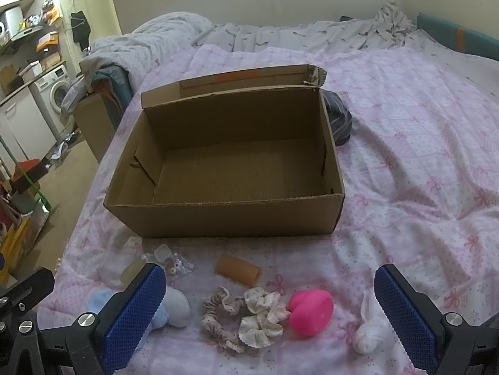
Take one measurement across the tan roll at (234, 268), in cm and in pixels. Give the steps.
Actual size ≈ 5.3 cm
Opposite edges: (217, 261), (259, 279)
Size in the image = √((259 - 217)² + (279 - 261)²) = 46 px
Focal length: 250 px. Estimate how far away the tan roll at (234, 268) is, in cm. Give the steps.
Distance = focal length · actual size / size in the image = 250 · 5.3 / 46 = 28.8 cm
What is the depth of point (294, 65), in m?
0.475
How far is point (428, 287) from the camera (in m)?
0.223
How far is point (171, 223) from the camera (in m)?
0.287
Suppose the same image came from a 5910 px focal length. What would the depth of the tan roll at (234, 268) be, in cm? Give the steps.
Distance = focal length · actual size / size in the image = 5910 · 5.3 / 46 = 680.9 cm
